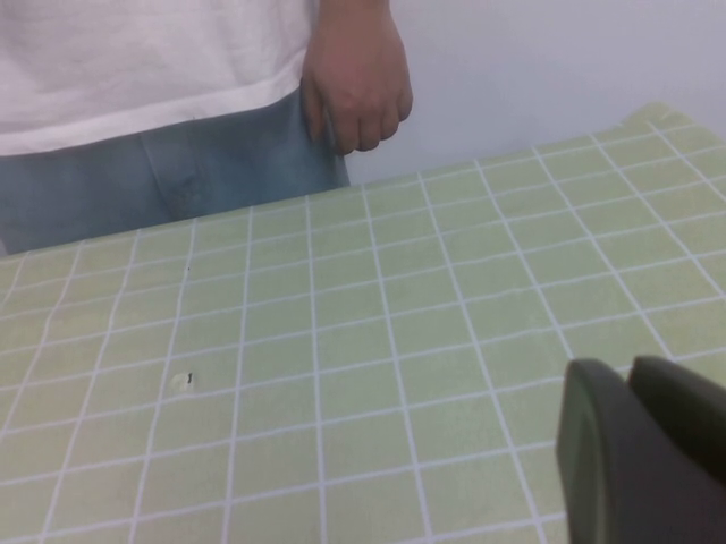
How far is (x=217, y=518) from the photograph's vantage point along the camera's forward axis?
0.362 m

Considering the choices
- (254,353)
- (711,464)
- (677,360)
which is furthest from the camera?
(254,353)

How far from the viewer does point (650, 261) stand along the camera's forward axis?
498 mm

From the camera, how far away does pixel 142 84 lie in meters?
0.571

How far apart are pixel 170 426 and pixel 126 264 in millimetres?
228

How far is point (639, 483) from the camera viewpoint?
0.074 meters

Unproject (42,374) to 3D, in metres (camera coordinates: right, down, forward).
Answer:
(-0.221, 0.068, 0.490)

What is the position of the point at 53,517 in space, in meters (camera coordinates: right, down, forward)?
(-0.164, 0.131, 0.378)

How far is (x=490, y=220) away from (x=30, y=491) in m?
0.393

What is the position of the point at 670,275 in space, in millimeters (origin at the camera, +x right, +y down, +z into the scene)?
(222, -3, 481)

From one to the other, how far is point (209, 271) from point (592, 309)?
1.008 feet

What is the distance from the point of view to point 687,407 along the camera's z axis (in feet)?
0.312

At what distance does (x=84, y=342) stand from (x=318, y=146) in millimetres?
292

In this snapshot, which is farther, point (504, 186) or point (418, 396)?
point (504, 186)

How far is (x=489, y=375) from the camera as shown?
0.424 metres

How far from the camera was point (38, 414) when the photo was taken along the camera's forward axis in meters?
0.454

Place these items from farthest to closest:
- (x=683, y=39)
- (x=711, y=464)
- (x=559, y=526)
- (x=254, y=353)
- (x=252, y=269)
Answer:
1. (x=683, y=39)
2. (x=252, y=269)
3. (x=254, y=353)
4. (x=559, y=526)
5. (x=711, y=464)

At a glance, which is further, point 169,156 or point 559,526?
point 169,156

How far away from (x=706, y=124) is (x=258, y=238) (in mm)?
521

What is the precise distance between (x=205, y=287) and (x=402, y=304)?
0.168 meters

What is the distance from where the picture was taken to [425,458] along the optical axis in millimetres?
377

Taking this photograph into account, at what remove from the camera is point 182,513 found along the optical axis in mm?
368

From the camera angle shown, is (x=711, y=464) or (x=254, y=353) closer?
(x=711, y=464)
